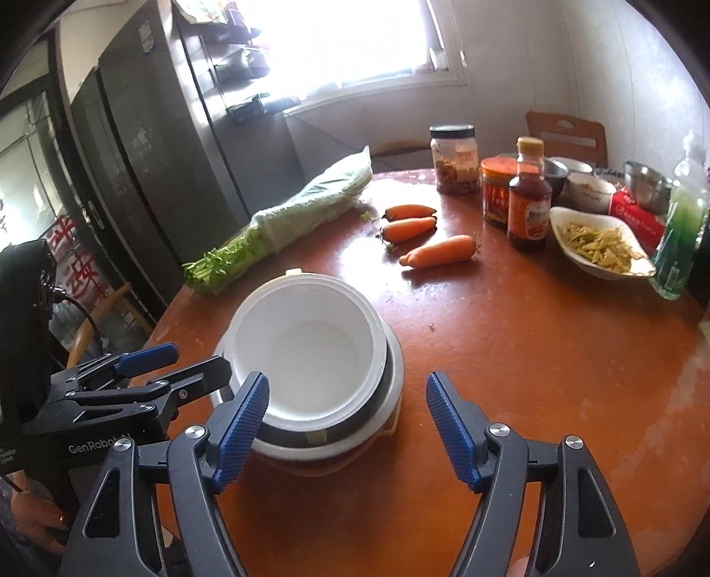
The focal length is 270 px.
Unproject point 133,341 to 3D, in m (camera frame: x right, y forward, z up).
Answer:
(-1.277, 1.232, -0.223)

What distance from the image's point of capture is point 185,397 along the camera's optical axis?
11.7 centimetres

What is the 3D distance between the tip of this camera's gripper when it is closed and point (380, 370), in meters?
0.041

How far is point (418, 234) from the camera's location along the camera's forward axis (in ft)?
1.302

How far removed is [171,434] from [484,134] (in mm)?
1532

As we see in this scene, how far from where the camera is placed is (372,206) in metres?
0.533

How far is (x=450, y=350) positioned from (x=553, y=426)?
0.406 feet

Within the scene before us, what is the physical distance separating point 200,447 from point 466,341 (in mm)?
241

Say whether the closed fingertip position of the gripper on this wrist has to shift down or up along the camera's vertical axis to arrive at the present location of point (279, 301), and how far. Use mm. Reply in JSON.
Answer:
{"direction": "up", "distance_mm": 38}

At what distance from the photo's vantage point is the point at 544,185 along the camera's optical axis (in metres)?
0.259

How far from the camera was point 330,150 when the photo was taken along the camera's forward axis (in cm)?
126.5

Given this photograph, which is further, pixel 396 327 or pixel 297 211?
pixel 297 211

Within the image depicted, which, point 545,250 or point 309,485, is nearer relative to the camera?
point 309,485

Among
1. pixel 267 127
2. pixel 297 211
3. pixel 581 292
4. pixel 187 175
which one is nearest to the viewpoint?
pixel 581 292

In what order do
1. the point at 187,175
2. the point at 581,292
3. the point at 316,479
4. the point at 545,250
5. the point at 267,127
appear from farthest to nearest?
the point at 267,127, the point at 187,175, the point at 545,250, the point at 581,292, the point at 316,479

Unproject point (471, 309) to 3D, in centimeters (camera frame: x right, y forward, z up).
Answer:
(13.1, 27.6, -0.6)

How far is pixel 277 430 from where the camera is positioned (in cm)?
15.5

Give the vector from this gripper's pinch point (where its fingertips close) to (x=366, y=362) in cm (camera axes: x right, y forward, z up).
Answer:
(0.9, 4.5, -0.2)

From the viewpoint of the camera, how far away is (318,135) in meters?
1.214

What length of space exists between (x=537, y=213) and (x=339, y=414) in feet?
1.078

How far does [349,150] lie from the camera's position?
1.255 meters

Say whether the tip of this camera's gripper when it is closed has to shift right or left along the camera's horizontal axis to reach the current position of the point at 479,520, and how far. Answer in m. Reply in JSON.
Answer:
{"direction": "right", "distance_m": 0.028}

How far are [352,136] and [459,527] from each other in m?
1.466

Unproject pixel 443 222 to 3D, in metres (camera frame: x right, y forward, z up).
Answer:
(0.154, 0.423, 0.135)

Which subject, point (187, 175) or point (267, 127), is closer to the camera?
point (187, 175)

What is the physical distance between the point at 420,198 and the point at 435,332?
353mm

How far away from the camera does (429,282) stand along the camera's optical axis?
1.063 feet
